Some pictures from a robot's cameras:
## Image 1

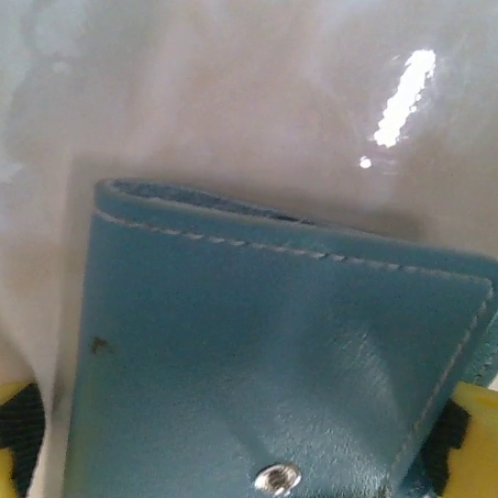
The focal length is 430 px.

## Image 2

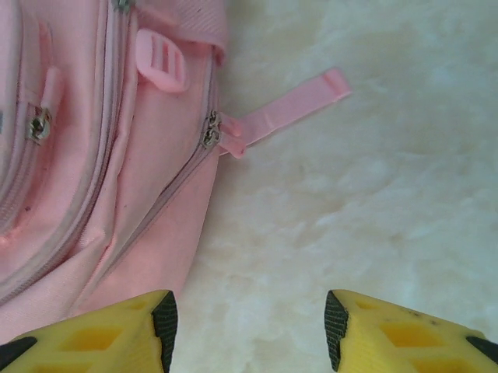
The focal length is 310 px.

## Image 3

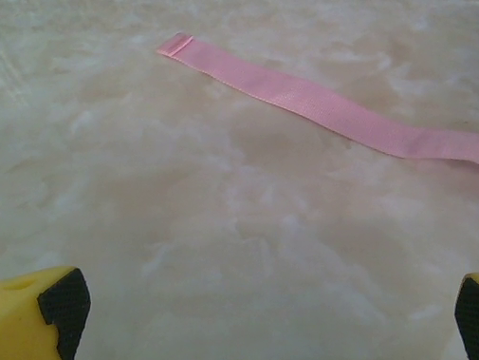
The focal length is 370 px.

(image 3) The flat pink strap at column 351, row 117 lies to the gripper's right.
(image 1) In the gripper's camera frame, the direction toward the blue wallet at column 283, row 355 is up.
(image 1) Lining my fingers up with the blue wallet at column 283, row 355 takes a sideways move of 0.008m right.
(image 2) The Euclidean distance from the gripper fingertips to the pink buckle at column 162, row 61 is 0.133m.
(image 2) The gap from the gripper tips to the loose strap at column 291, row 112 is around 0.195m.
